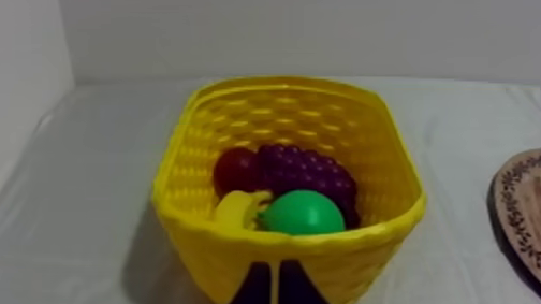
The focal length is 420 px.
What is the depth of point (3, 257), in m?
0.37
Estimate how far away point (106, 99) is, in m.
0.64
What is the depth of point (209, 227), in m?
0.25
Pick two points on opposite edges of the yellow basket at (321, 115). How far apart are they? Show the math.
Physical span ≈ 18.4 cm
Opposite edges: (157, 211), (419, 179)
Span in the image = √((419 − 157)² + (211 − 179)²) = 264 px
